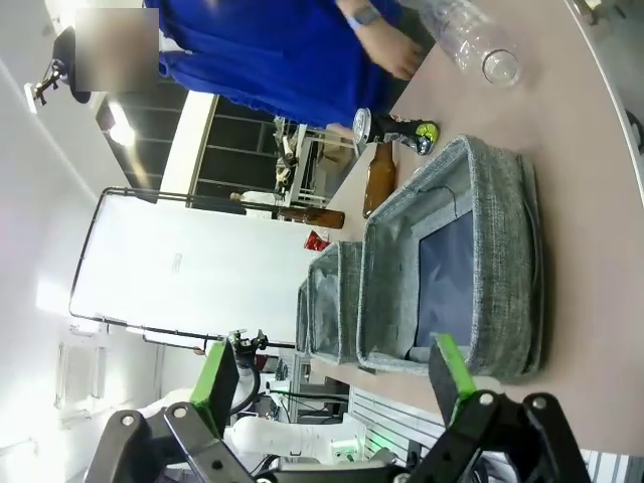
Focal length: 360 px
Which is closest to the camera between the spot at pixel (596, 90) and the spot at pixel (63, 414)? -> the spot at pixel (596, 90)
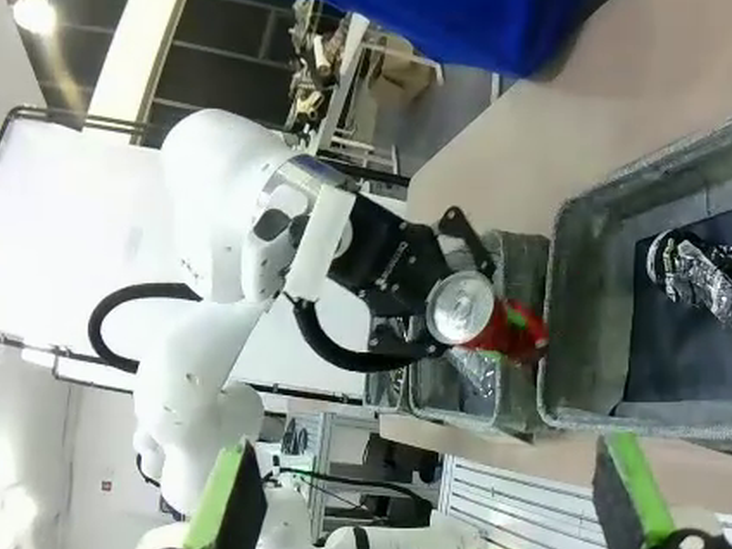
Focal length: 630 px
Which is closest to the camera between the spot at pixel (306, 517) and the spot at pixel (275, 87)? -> the spot at pixel (306, 517)
